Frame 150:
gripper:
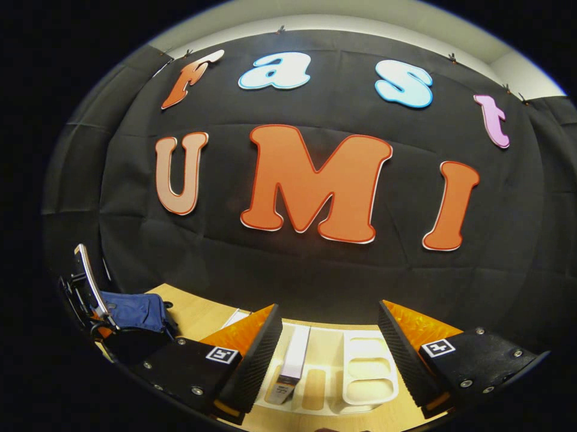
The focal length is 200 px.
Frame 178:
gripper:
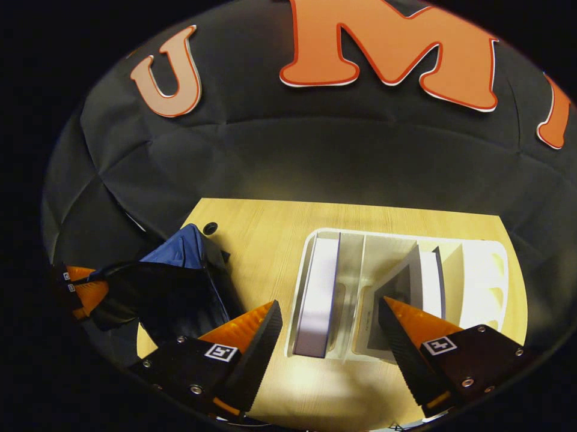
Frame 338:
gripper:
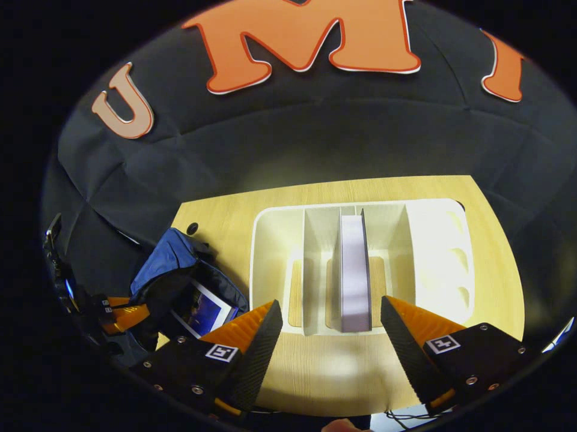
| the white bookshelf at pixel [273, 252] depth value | 38.8 centimetres |
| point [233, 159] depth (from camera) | 47.3 centimetres |
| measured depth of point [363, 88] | 25.2 centimetres |
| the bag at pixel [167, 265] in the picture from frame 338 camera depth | 43.3 centimetres |
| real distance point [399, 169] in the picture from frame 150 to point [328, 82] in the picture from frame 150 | 37.0 centimetres |
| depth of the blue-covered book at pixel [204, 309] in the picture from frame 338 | 39.1 centimetres |
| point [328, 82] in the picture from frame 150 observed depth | 43.3 centimetres |
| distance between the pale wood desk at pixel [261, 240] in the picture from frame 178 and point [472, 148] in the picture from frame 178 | 56.5 centimetres |
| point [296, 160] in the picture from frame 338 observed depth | 47.7 centimetres |
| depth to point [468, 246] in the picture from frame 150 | 42.4 centimetres |
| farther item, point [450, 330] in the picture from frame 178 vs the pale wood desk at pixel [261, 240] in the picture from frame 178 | the pale wood desk at pixel [261, 240] in the picture from frame 178 |
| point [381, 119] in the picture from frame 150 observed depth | 42.0 centimetres |
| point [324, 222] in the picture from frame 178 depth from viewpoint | 50.3 centimetres |
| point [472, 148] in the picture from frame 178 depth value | 23.0 centimetres |
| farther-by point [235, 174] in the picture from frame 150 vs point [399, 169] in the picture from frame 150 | 8.1 centimetres |
